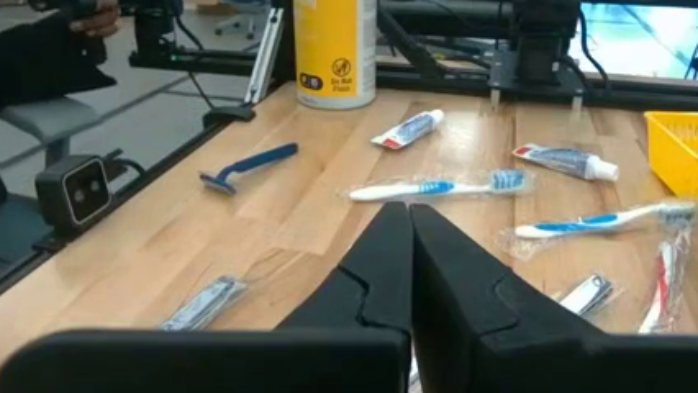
Prompt: Range to the toothbrush near column 508, row 180? Answer in a sentence.
Response: Relative to the camera, the toothbrush near column 508, row 180 sits at a depth of 481 millimeters.

Prompt: Is the toothbrush near column 508, row 180 left or right of the gripper, and by how much? Answer in a sentence.
Response: Lining my fingers up with the toothbrush near column 508, row 180 takes a sideways move of 120 millimeters to the right.

